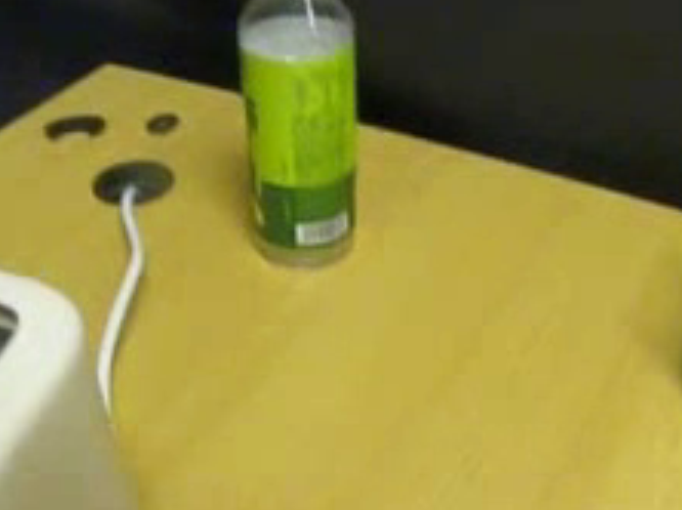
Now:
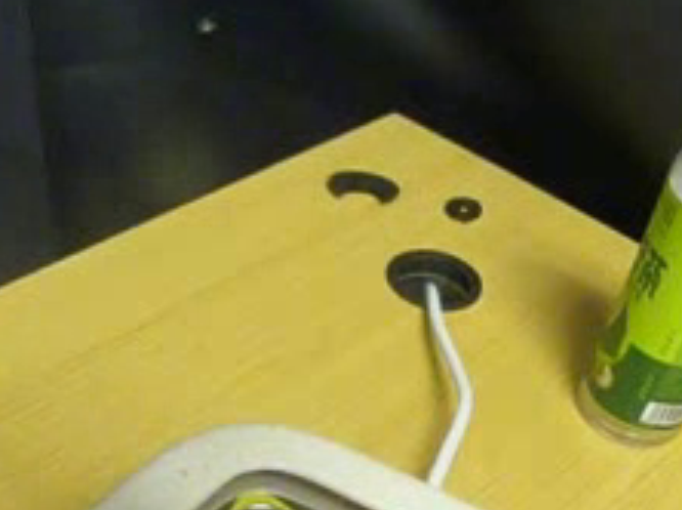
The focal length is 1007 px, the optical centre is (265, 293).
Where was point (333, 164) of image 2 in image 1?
[50, 116]
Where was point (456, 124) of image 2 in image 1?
[163, 59]
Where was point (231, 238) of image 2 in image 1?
out of view
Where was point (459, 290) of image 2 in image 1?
[154, 186]
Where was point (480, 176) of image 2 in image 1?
[178, 94]
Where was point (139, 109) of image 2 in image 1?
out of view
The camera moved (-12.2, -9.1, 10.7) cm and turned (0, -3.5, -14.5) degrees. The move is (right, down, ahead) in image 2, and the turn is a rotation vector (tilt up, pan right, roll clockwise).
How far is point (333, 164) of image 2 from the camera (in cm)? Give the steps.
Match in image 1: (50, 116)
Lens distortion: too large to triangulate
Estimated depth ≈ 68.2 cm
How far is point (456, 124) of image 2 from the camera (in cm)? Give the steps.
Match in image 1: (163, 59)
Lens distortion: too large to triangulate
Estimated depth ≈ 76.1 cm
